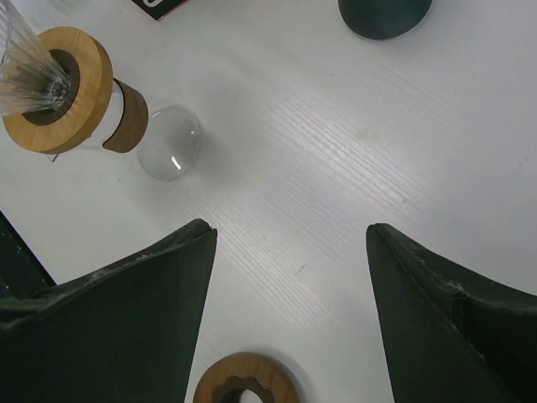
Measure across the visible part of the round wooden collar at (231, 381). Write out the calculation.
Physical size: about 8.5 cm
Edges: (199, 381), (291, 381)
Size in the image = 291 - 199 = 92 px
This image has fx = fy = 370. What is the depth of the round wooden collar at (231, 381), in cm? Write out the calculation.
Distance = focal length * physical size / size in the image = 370 * 8.5 / 92 = 34.2 cm
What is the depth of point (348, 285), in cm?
32.7
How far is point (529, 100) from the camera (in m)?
0.306
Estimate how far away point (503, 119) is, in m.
0.310
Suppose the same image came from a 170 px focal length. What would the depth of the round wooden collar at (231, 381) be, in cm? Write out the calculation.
Distance = focal length * physical size / size in the image = 170 * 8.5 / 92 = 15.7 cm
